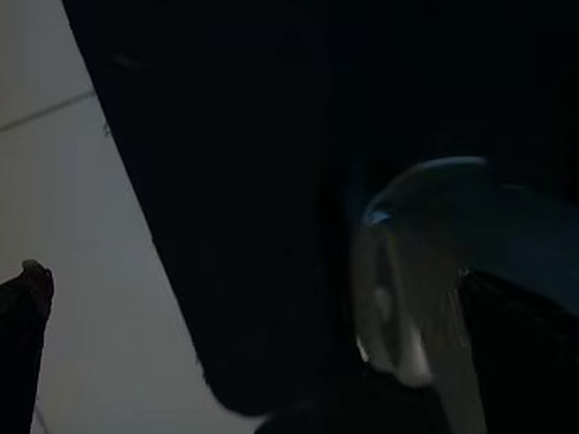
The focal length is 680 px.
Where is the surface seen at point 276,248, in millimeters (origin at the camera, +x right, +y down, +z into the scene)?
(-12, 27, 587)

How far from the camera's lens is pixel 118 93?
555mm

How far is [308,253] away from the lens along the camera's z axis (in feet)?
1.923

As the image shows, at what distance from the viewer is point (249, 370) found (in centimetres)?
61.7

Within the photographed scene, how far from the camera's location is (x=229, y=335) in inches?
23.91

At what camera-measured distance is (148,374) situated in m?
0.604

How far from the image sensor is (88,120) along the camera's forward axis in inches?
21.80

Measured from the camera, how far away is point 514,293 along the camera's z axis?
0.339 feet

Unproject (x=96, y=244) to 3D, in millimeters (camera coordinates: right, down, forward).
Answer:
(-169, 24, 576)

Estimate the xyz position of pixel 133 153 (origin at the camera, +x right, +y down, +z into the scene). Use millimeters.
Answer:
(-133, -54, 565)

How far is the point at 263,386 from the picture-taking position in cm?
62.1

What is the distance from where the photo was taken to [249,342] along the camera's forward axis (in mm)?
610

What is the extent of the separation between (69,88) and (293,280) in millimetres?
252
